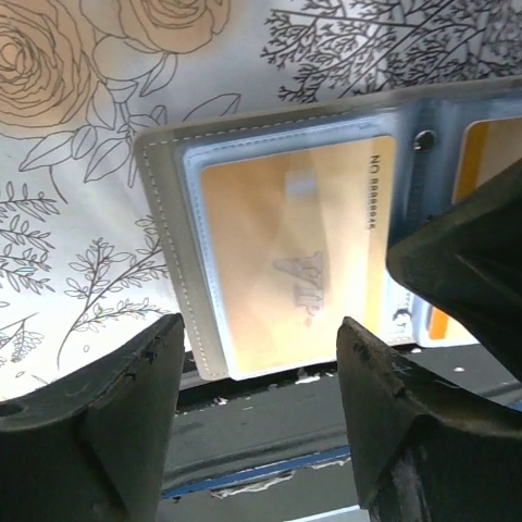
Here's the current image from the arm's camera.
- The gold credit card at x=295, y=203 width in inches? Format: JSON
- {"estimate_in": 2.1}
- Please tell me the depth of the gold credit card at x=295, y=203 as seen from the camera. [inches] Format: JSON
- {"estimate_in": 5.2}
